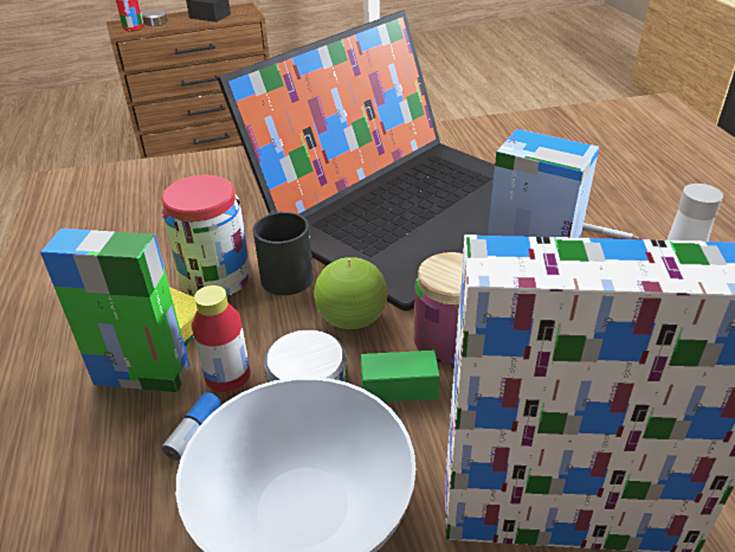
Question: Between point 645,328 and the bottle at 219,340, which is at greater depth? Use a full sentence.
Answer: Between point 645,328 and the bottle at 219,340, the greater distance from the camera belongs to the bottle at 219,340.

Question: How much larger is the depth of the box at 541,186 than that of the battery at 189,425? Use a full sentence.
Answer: The range offset of the box at 541,186 beyond the battery at 189,425 is 10.4 cm.

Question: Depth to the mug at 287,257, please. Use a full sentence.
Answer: The mug at 287,257 lies at roughly 78.8 cm from the camera.

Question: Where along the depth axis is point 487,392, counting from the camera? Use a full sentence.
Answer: The camera is separated from point 487,392 by 44.9 cm.

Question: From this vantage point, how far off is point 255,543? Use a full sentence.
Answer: From where the picture was taken, point 255,543 is about 56.0 cm away.

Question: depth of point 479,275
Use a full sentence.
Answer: The distance from the camera to point 479,275 is 40.3 cm.

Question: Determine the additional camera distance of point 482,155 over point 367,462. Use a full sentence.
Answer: The depth of point 482,155 exceeds that of point 367,462 by 47.9 cm.

